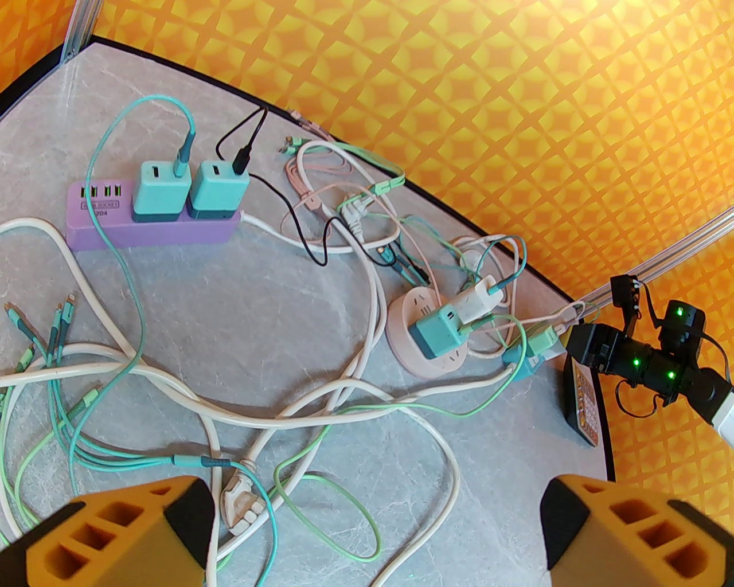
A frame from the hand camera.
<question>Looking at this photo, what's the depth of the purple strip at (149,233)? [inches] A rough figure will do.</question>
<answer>10</answer>
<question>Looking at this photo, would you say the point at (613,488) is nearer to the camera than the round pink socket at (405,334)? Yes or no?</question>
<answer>Yes.</answer>
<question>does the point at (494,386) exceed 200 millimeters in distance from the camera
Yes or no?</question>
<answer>Yes.</answer>
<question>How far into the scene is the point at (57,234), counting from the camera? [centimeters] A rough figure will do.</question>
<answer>22</answer>
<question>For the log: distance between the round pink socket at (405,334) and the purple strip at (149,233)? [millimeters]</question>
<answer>257</answer>
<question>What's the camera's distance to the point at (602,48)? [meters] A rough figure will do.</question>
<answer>0.36</answer>
